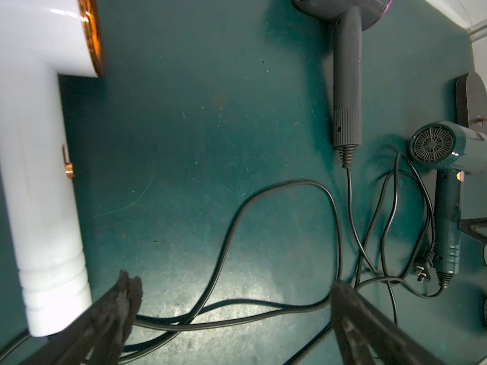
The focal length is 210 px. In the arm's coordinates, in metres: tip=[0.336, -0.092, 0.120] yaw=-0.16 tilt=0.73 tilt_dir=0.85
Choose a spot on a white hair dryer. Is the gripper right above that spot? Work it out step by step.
White hair dryer: pixel (34, 189)
Spot straight below the gripper: (183, 248)
Gap right in the image ≈ -0.098 m
Gap up in the image ≈ 0.047 m
Image right, in the arm's axes = (cos(yaw), sin(yaw)) = (cos(-0.16), sin(-0.16)) = (0.987, -0.159)
Image up, in the arm's axes = (-sin(yaw), cos(yaw)) = (0.159, 0.987)
Move = gap right × image right + gap up × image up = -0.098 × (0.987, -0.159) + 0.047 × (0.159, 0.987) = (-0.089, 0.062) m
Goal = tip + move = (0.336, -0.092) + (-0.089, 0.062) = (0.247, -0.030) m
Distance to move = √((-0.089)² + 0.062²) = 0.108 m
Lined up (within 0.02 m)? 0.108 ≥ 0.02, so no
